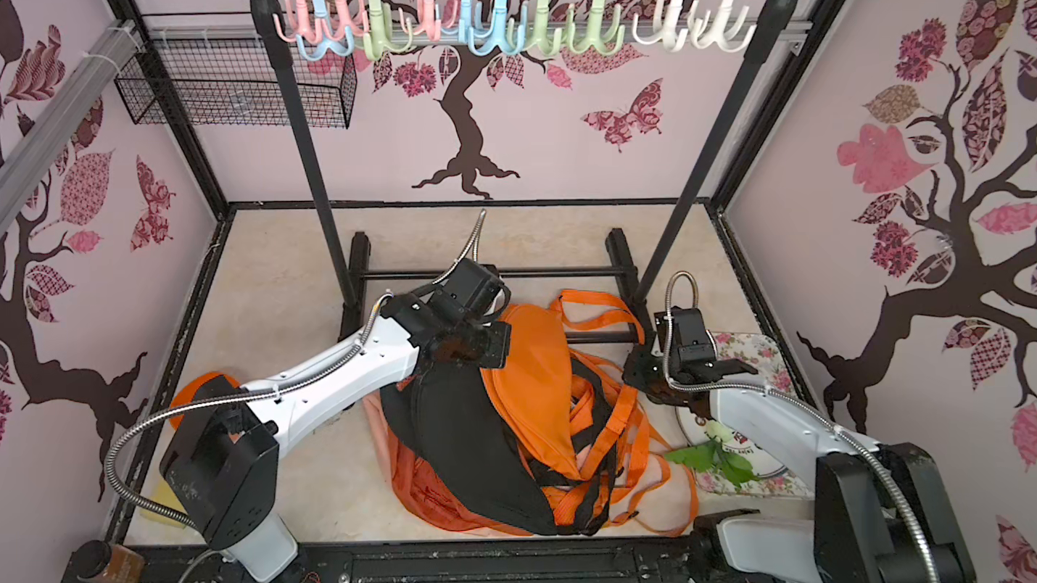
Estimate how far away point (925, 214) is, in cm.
74.4
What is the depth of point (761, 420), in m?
0.556
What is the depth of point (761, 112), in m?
1.077
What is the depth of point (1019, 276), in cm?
62.4
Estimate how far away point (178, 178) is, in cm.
109.6
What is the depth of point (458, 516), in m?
0.715
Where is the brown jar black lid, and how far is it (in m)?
(120, 565), 0.715 m
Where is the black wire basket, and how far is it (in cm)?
(209, 85), 123.5 cm
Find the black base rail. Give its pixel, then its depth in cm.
(505, 578), 76.2 cm
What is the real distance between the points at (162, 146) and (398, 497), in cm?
80.8
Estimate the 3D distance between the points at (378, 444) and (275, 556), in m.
0.259
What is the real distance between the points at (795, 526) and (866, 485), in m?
0.146
